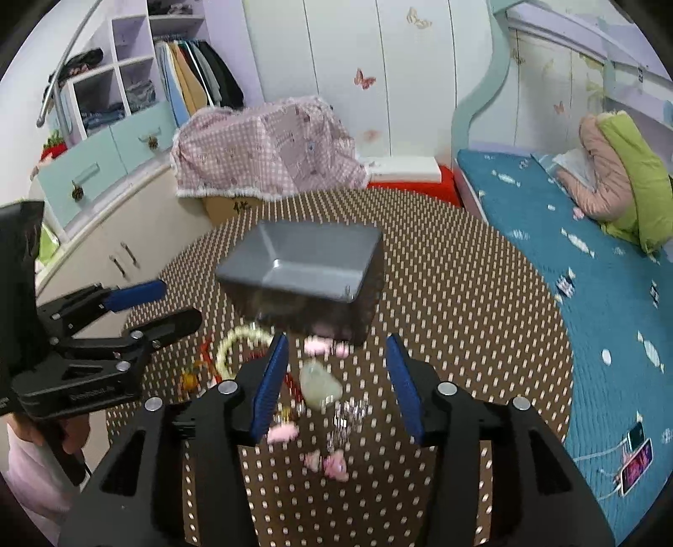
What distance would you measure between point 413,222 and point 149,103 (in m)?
1.29

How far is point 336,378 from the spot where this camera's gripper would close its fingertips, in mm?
93

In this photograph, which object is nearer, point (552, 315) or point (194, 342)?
point (552, 315)

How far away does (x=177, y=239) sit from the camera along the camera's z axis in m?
0.97

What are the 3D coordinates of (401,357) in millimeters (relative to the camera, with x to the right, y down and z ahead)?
(26, 33, 97)

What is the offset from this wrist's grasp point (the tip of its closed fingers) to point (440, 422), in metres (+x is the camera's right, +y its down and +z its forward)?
(0.029, 0.007, -0.067)

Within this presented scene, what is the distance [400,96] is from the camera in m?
1.18

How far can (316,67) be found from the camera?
1125 millimetres

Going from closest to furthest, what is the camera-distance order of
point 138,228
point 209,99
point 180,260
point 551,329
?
point 551,329 < point 180,260 < point 138,228 < point 209,99

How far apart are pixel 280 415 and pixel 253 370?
0.410 feet

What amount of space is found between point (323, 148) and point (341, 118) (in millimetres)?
359

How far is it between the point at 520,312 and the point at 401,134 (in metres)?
1.43

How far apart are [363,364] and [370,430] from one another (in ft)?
0.20

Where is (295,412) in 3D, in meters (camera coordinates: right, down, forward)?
(-0.033, 0.112, 0.187)

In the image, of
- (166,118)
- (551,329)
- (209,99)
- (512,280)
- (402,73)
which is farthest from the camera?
(402,73)

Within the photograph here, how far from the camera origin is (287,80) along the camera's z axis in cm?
119.4

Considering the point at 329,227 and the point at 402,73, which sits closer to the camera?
the point at 329,227

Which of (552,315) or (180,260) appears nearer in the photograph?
(552,315)

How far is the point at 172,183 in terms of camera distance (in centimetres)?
90.3

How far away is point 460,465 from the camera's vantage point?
43 millimetres

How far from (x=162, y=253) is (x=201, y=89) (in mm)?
828

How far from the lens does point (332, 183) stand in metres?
1.27

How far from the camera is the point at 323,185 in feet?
4.18

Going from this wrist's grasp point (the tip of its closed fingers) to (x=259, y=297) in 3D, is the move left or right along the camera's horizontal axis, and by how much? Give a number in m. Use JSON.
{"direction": "left", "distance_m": 0.069}

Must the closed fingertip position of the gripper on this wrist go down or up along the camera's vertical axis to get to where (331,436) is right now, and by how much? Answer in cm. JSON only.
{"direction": "down", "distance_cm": 8.6}

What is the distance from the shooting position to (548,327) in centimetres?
19.2

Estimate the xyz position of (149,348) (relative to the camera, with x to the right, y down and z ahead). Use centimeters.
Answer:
(-10.1, 4.0, 11.0)
